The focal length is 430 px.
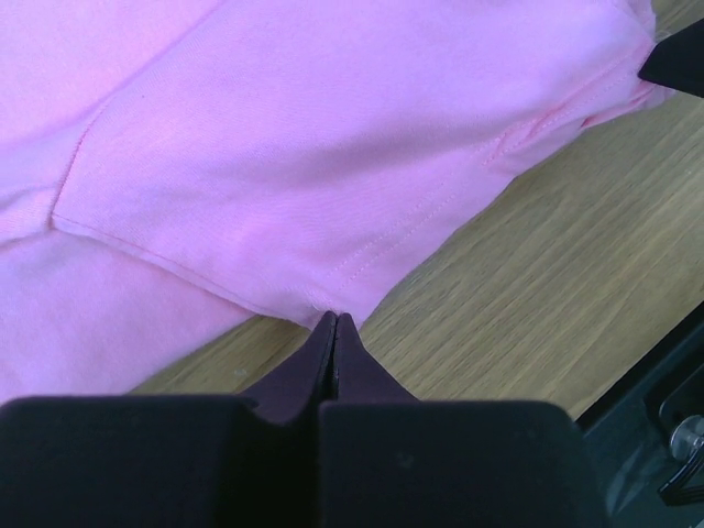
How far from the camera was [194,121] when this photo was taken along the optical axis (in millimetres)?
128

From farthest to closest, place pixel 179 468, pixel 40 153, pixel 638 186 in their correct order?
1. pixel 638 186
2. pixel 40 153
3. pixel 179 468

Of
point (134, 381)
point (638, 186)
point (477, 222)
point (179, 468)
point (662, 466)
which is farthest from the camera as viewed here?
point (662, 466)

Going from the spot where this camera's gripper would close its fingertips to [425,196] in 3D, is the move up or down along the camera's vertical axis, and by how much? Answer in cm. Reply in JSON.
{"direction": "up", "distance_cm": 4.7}

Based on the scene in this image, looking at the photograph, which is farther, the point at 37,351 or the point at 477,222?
the point at 477,222

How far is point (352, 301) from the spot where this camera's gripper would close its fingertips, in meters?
0.021

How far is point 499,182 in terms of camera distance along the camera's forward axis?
0.563ft

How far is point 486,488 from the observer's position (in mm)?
30

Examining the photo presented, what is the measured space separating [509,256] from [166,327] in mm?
146

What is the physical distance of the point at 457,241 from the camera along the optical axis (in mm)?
185

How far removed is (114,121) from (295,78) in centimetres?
5.5

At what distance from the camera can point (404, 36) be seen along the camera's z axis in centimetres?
14.4

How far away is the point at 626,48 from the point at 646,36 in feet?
0.034

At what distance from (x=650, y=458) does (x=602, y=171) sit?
0.177 meters

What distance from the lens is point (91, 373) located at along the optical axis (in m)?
0.146

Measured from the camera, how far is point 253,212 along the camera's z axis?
0.148 metres

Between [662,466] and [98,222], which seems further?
[662,466]

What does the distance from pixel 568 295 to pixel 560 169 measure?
61 mm

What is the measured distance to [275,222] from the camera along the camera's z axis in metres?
0.151

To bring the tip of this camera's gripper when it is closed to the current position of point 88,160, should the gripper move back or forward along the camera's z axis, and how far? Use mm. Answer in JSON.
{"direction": "back", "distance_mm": 26}

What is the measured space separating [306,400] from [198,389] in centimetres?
10.6

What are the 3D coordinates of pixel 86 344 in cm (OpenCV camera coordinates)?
(-9.0, 2.5, 14.4)

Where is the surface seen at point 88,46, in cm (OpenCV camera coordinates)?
(-8.1, -6.7, 12.9)

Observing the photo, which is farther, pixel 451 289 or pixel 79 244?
pixel 451 289

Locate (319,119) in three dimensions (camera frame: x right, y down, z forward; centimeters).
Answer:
(-1.1, -4.8, 13.8)

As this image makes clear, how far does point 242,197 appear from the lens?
14.4 cm

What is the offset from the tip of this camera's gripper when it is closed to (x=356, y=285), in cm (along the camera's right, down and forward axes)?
(0.7, -1.2, 1.9)
